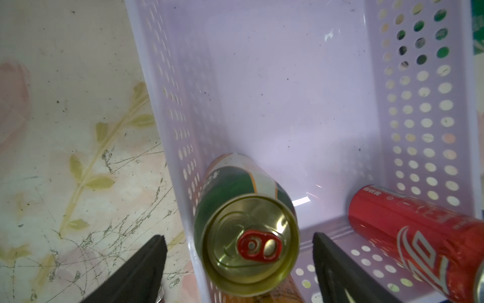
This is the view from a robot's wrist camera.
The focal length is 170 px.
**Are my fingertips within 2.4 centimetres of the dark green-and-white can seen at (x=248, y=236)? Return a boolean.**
True

